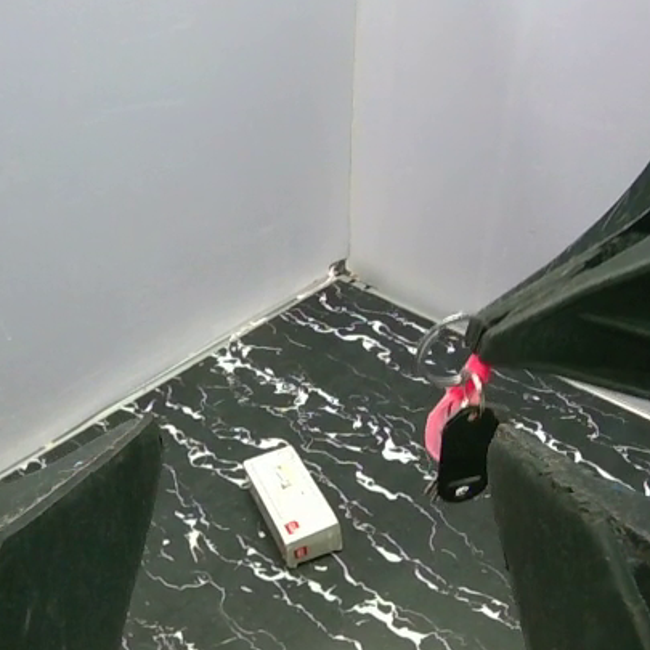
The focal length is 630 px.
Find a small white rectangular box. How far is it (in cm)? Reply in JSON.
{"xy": [299, 515], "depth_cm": 57.2}
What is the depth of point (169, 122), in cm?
68.6
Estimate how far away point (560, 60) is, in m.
0.654
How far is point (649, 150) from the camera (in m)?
0.632
